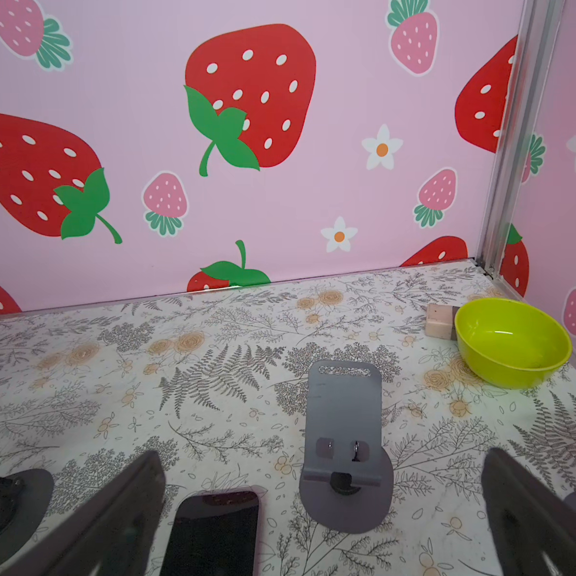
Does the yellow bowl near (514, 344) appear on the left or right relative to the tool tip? Looks like right.
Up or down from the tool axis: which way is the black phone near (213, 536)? Shift down.
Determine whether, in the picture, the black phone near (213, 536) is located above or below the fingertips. In the picture, the black phone near (213, 536) is below the fingertips.
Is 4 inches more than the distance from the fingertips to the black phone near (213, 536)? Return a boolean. false
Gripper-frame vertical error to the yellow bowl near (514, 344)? Shift 6.0 inches down.
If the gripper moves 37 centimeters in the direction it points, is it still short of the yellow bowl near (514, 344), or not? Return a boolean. false
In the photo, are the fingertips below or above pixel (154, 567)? In the photo, the fingertips are above pixel (154, 567).
